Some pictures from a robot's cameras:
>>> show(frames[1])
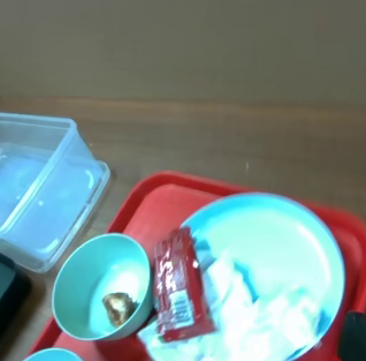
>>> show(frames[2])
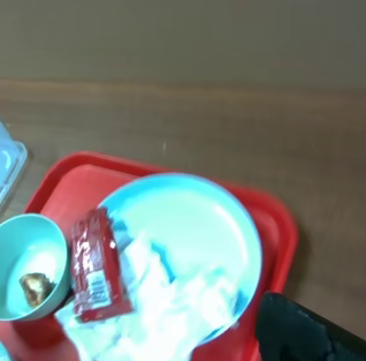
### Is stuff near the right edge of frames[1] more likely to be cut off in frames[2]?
no

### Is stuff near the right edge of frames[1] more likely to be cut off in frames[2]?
no

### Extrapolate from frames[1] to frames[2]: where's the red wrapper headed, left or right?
left

